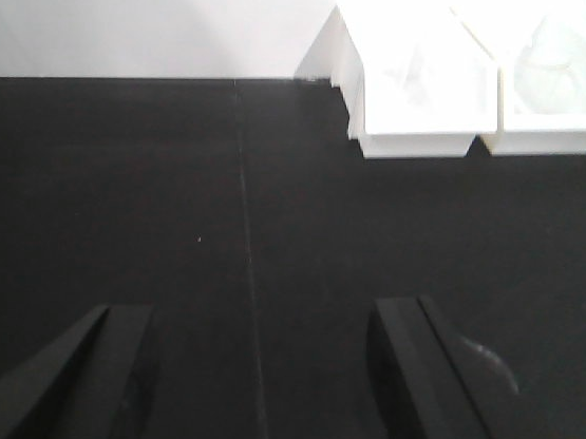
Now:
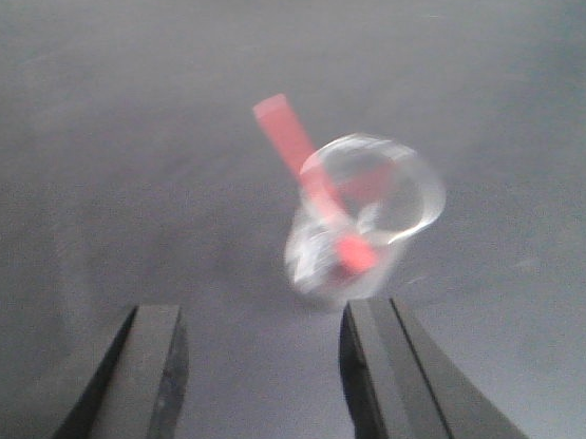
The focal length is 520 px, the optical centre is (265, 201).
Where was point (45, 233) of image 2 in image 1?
[244, 352]
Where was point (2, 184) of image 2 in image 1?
[221, 311]
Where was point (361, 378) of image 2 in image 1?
on the gripper
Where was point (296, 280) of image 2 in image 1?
hidden
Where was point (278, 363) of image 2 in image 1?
out of view
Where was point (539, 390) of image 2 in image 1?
out of view
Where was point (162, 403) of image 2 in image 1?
on the gripper
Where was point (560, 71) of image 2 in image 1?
out of view
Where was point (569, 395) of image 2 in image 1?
out of view
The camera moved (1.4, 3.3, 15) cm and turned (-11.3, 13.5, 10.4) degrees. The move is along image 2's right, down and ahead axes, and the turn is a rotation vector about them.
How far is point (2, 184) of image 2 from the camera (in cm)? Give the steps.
Same point in image 1: (221, 311)
Lens distortion: small
Without the rotation = (221, 311) rotated by (11.3, -13.5, -10.4) degrees = (108, 227)
Shift in x = 108 - 2 = 106 px
Pixels from centre = 108 - 265 = -157 px
Depth = (focal length * move right - pixels from centre * move ahead) / shift = (520 * 1.4 - (-157) * 15) / 106 = (728 - (-2355)) / 106 = 3083 / 106 = 29.1 cm
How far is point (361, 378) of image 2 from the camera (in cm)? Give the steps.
Same point in image 1: it moves with the camera, so can't triangulate
Estimated depth: about 9.1 cm
